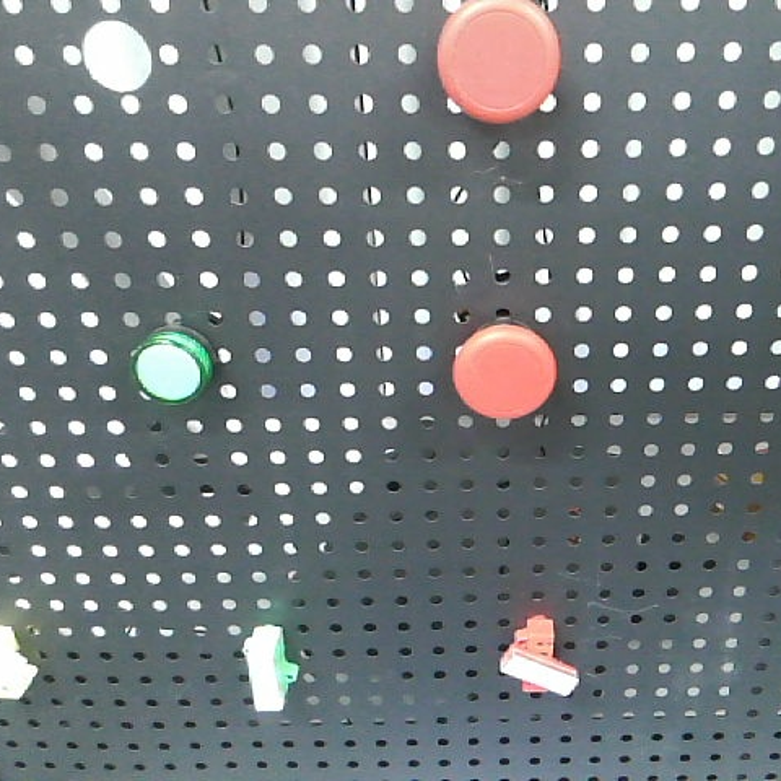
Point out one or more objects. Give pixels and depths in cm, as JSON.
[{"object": "green base white knob", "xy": [267, 641], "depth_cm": 37.2}, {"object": "red base white knob", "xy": [534, 643], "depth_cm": 37.5}, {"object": "black perforated pegboard panel", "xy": [379, 389], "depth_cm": 32.5}, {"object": "green round push button", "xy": [170, 365], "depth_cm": 30.4}, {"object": "yellow base white knob", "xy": [5, 641], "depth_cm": 37.1}]
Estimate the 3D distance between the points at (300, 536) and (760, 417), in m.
0.207
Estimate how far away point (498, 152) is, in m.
0.285
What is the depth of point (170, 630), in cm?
38.0
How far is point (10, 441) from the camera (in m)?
0.331
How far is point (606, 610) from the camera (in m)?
0.382
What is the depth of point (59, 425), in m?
0.329
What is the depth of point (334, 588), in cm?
36.8
